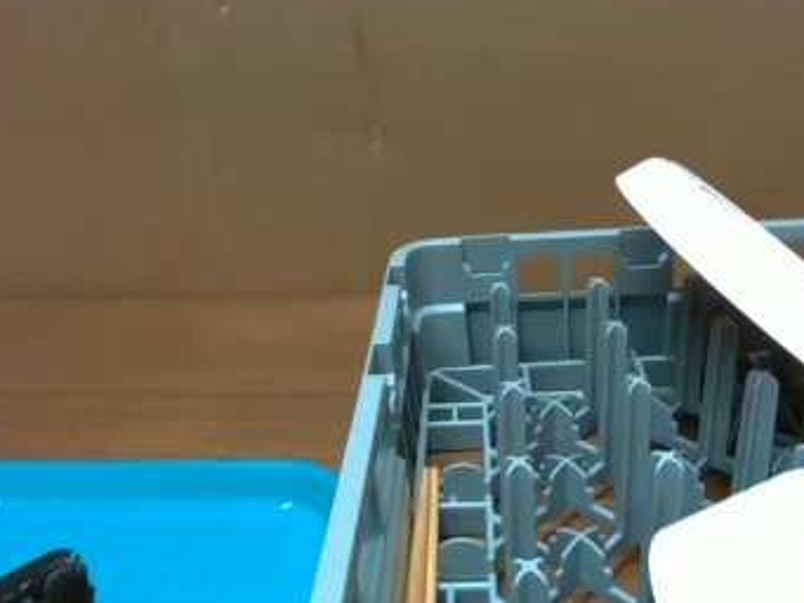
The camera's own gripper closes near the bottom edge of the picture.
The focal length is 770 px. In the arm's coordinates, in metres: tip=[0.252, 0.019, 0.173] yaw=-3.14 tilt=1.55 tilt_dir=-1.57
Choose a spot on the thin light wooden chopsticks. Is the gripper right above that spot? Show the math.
Thin light wooden chopsticks: pixel (423, 599)
Going straight down, the gripper lands: below the image
Offset right in the image ≈ -0.023 m
Offset up in the image ≈ 0.154 m
Image right, in the arm's axes = (cos(yaw), sin(yaw)) = (cos(-3.14), sin(-3.14)) = (-1.000, -0.002)
Image up, in the arm's axes = (-sin(yaw), cos(yaw)) = (0.002, -1.000)
Move = offset right * image right + offset up * image up = -0.023 * (-1.000, -0.002) + 0.154 * (0.002, -1.000) = (0.023, -0.154) m
New position = tip + move = (0.252, 0.019) + (0.023, -0.154) = (0.275, -0.135) m
Distance to move = sqrt(0.023^2 + (-0.154)^2) = 0.156 m
Lined up (within 0.02 m)? 0.156 >= 0.02, so no
